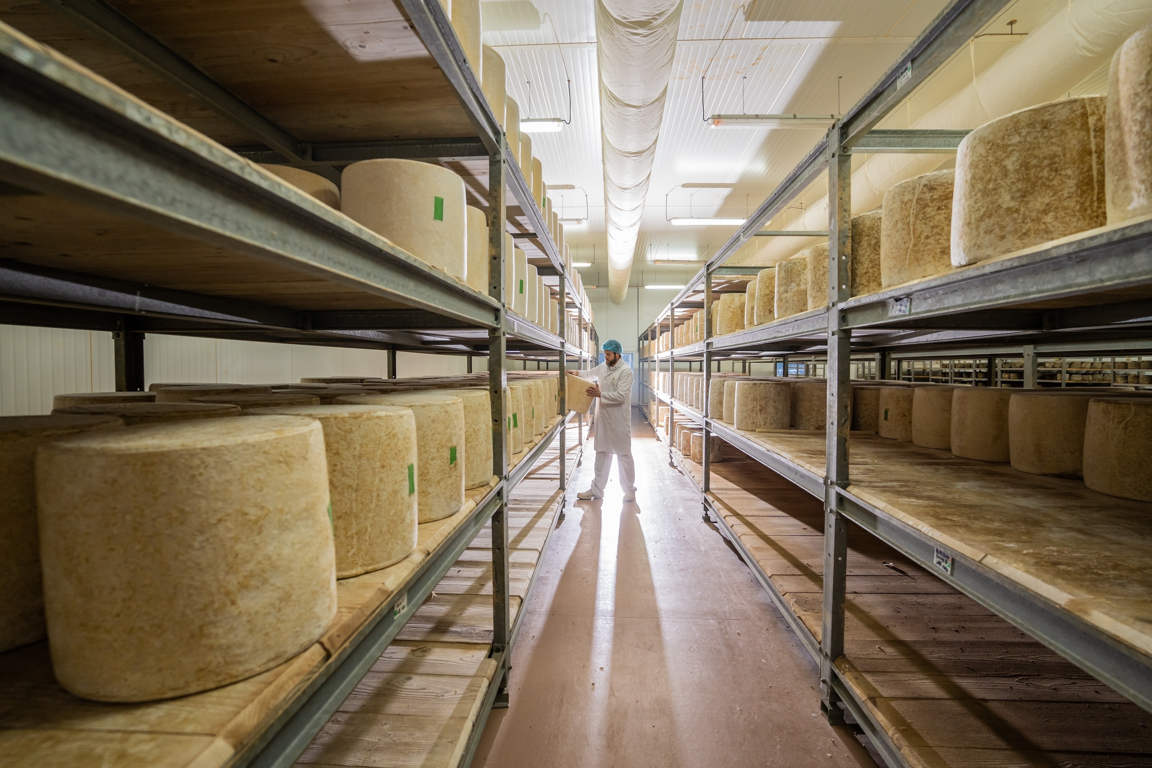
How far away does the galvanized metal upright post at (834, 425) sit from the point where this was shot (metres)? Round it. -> Maybe 2.3 m.
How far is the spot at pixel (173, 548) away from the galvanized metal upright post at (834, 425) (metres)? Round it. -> roughly 2.2 m
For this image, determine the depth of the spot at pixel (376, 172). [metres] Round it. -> 1.8 m from the camera.
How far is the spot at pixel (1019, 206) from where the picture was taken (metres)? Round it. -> Roughly 1.7 m.
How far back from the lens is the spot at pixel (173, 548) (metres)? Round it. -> The camera is 1.2 m from the spot at pixel (173, 548).
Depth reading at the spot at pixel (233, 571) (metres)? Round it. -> Its depth is about 1.2 m.
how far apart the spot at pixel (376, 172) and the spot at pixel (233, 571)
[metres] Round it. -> Around 1.2 m.
